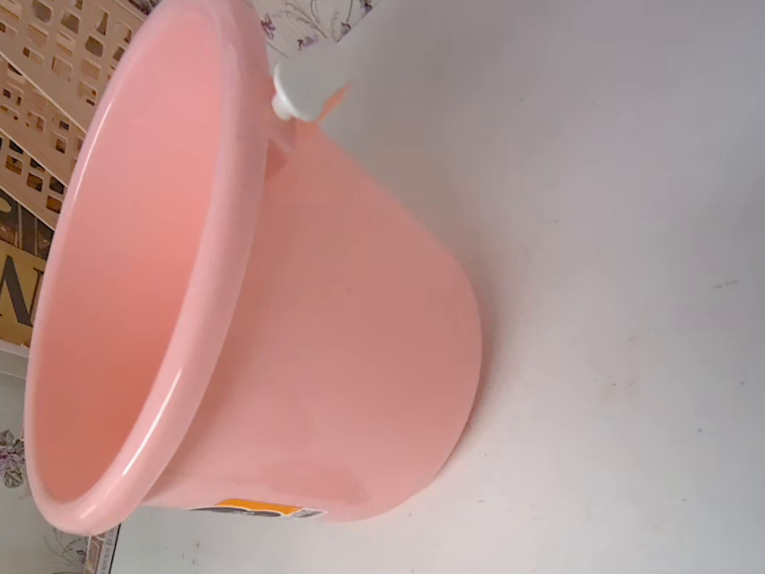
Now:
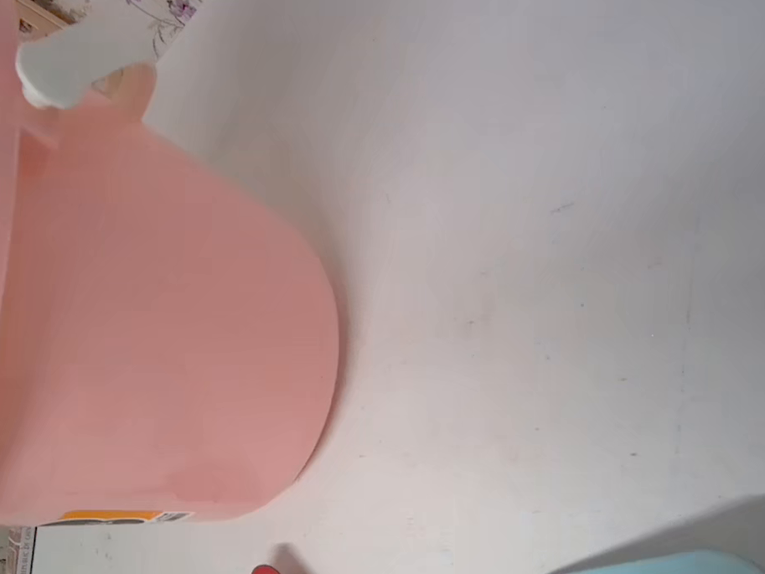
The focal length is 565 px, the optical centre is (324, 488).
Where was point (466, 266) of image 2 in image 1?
[612, 330]
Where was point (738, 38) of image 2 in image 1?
out of view
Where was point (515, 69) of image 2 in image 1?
[680, 145]
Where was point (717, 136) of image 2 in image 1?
out of view
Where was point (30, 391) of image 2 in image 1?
[215, 425]
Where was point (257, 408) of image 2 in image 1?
[392, 449]
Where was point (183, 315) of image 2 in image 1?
[345, 360]
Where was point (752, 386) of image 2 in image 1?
out of view
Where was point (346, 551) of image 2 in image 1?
out of view
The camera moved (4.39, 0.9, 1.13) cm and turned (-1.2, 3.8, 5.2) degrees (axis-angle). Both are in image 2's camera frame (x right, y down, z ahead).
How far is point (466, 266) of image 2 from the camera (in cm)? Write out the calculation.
Same point in image 1: (612, 330)
Lens distortion: small, but non-square pixels can throw off triangulation
Depth ≈ 25.5 cm
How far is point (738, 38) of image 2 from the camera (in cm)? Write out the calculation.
Same point in image 1: out of view, so can't triangulate
Depth ≈ 18.6 cm
